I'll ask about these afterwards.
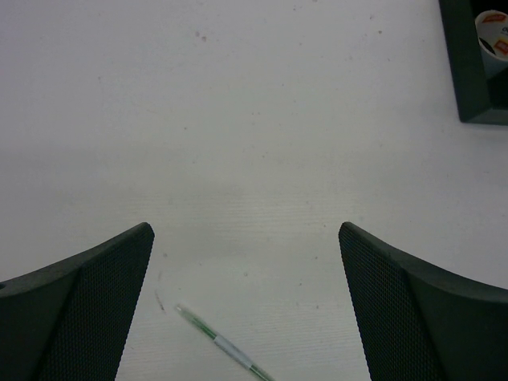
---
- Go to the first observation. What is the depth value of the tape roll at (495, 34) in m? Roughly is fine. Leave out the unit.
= 0.46
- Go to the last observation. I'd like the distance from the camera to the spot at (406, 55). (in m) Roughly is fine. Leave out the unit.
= 0.45
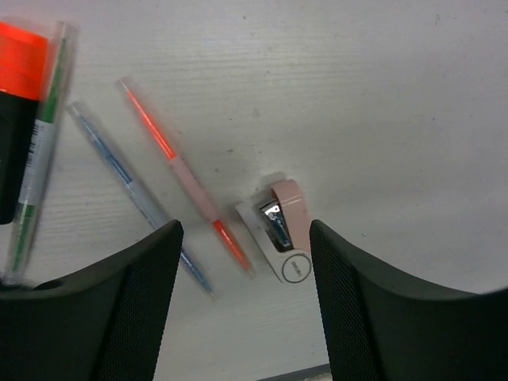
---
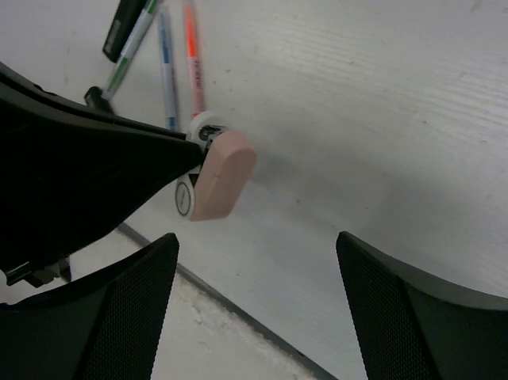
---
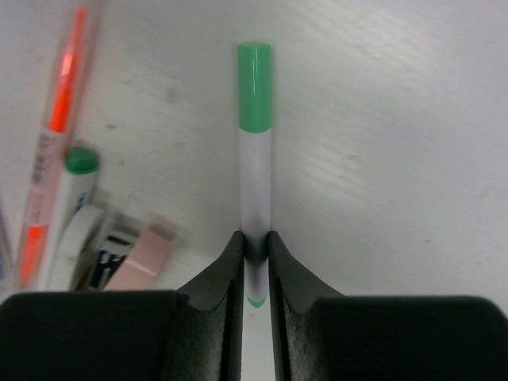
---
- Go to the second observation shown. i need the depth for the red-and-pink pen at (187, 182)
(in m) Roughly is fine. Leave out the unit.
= 0.19
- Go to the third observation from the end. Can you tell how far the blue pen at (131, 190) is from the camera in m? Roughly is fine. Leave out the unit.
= 0.19
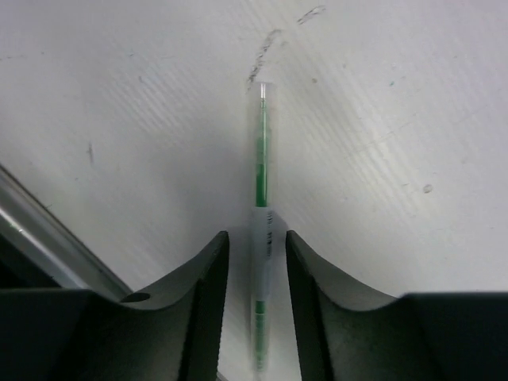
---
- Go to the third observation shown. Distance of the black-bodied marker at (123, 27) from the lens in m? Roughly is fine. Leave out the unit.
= 0.29
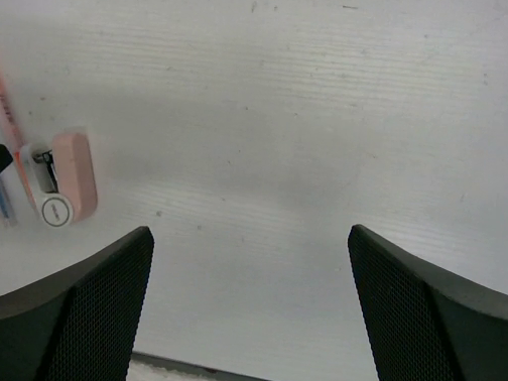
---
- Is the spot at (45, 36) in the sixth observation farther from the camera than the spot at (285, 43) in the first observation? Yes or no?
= no
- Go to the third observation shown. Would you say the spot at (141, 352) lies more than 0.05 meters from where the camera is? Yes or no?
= yes
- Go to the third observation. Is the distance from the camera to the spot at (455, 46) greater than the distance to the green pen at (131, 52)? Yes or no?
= no
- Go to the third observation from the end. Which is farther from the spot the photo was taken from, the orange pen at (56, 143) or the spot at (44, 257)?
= spot at (44, 257)
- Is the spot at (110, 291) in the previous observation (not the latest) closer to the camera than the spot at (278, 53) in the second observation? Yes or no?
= yes
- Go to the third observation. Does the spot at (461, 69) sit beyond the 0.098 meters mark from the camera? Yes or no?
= yes
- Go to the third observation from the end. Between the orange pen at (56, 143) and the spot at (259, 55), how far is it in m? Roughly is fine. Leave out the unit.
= 0.09
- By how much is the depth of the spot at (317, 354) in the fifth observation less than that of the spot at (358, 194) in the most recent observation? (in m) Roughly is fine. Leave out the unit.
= 0.19
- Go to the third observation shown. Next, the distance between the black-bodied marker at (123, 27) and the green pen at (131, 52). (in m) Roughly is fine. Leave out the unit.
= 0.02
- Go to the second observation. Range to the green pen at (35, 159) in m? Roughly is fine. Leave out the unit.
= 0.17
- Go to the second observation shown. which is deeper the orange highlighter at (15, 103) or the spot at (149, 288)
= orange highlighter at (15, 103)
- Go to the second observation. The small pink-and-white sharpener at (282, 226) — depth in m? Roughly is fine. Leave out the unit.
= 0.20
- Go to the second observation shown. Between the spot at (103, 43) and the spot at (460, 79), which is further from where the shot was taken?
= spot at (460, 79)
